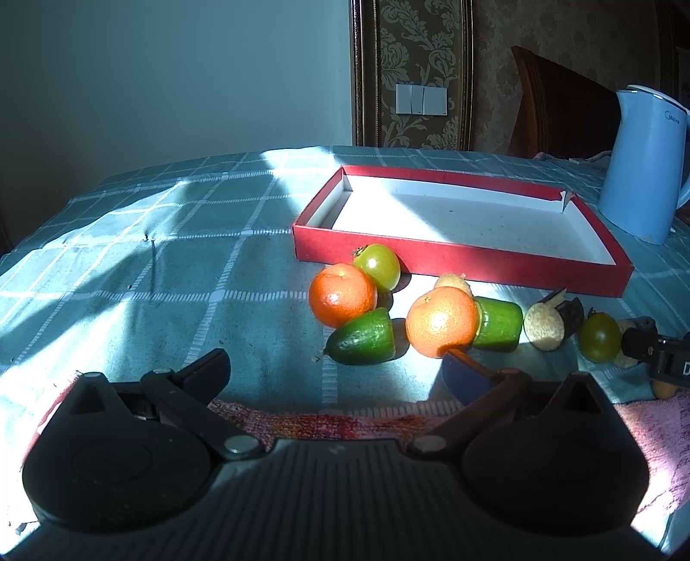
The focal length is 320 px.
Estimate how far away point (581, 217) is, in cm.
30.7
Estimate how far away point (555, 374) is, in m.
0.16
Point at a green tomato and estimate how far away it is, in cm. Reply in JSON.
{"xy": [374, 260], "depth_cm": 22.4}
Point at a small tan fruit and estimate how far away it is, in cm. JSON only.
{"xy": [449, 279], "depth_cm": 19.0}
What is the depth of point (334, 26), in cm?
67.8
